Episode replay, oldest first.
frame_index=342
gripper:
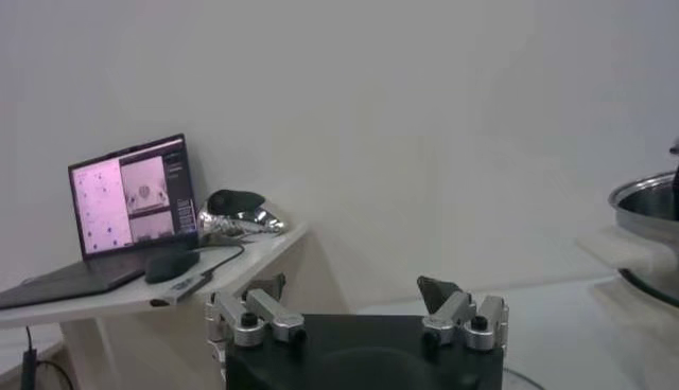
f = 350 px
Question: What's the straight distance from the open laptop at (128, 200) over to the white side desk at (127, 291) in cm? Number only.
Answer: 38.2

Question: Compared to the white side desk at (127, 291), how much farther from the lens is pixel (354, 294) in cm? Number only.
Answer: 25.5

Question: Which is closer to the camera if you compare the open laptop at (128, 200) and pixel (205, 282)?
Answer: pixel (205, 282)

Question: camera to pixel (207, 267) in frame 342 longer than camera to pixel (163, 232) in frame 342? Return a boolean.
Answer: False

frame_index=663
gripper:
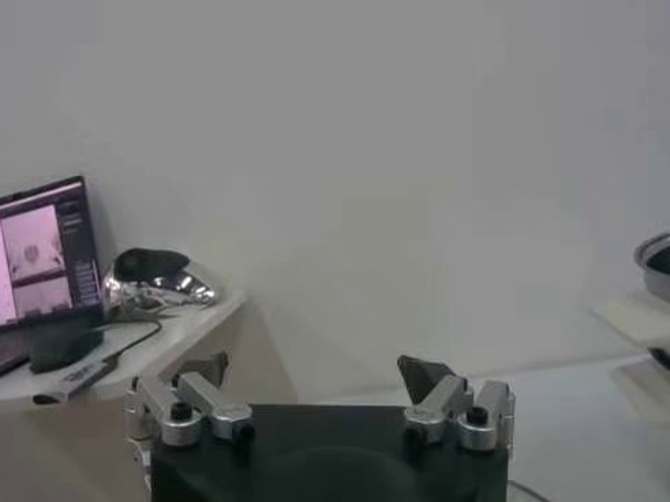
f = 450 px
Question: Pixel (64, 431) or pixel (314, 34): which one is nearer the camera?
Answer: pixel (314, 34)

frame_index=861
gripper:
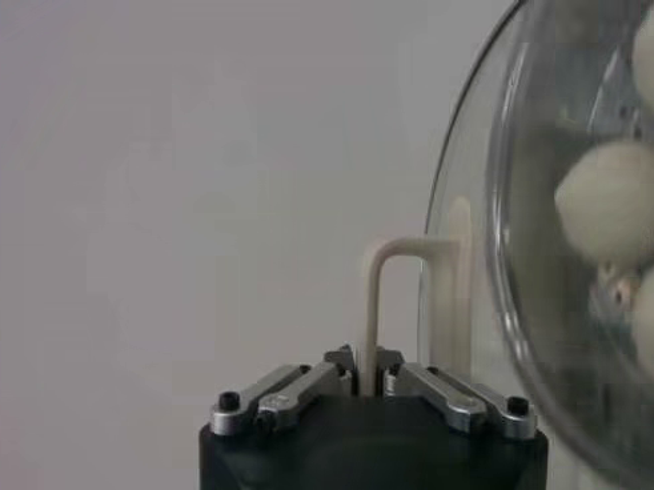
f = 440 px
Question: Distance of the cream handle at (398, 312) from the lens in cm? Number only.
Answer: 55.1

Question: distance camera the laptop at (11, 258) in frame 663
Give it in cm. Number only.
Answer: 77.6

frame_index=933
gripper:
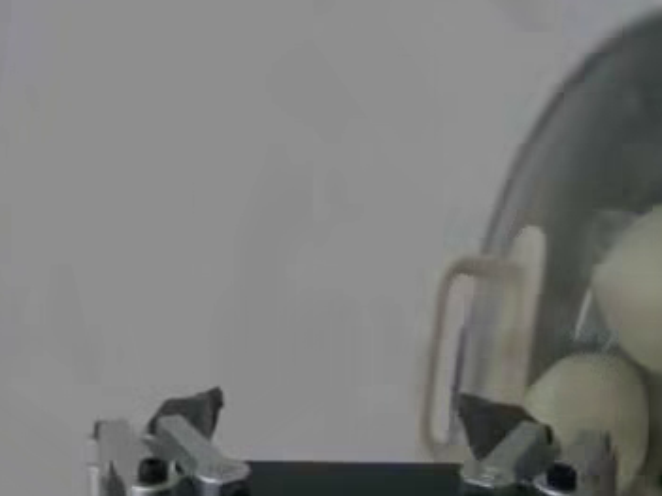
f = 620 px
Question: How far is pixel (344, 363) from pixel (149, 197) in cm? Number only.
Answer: 25.3

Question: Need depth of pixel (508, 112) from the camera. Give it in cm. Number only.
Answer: 65.0

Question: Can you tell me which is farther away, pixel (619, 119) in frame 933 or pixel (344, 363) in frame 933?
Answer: pixel (344, 363) in frame 933

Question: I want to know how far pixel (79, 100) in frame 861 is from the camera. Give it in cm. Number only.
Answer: 52.6

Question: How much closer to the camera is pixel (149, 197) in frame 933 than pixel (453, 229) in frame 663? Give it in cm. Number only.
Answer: 10.0

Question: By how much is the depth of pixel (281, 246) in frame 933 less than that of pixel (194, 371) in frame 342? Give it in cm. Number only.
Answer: 29.5

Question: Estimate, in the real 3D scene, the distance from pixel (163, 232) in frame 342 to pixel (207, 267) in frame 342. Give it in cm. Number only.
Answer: 31.7

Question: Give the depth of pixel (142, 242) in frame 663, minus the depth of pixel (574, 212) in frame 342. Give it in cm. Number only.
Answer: 11.6

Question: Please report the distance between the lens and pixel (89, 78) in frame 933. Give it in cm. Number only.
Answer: 61.1

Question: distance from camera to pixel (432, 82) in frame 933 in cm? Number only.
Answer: 64.5

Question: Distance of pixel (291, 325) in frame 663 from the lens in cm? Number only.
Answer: 76.4

